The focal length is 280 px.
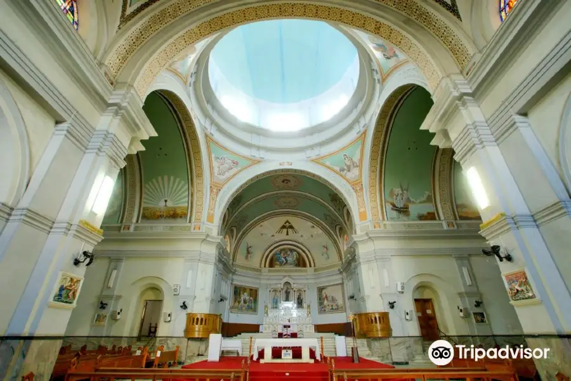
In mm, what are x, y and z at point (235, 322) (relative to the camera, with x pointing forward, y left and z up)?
(16984, 3032, -8013)

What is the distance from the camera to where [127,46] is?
5781 millimetres

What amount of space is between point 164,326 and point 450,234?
11613mm

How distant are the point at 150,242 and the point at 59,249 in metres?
8.10

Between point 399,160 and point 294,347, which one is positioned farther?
point 399,160

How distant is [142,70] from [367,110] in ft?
30.6

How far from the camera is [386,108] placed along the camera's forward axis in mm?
10820

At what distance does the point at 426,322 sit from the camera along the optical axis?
10.8m

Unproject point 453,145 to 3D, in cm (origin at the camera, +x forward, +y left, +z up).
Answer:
(534, -322, 87)

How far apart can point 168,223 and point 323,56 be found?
11.2 metres

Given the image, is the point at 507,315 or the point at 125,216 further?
the point at 125,216

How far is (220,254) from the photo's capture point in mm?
13422

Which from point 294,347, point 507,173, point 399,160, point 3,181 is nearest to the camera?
point 3,181

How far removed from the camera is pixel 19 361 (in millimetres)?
3348

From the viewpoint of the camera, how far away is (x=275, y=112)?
53.7 feet

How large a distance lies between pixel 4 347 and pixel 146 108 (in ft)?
29.4

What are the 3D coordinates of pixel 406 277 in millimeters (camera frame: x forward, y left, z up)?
(10805, -4680, -3353)

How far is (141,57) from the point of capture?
5.98m

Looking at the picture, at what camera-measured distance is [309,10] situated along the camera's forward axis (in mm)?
6648

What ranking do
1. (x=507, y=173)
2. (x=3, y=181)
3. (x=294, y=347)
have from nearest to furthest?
(x=3, y=181) → (x=507, y=173) → (x=294, y=347)

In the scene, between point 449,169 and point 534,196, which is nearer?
point 534,196

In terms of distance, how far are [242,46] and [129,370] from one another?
14.0 metres

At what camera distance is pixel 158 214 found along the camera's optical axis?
12352mm
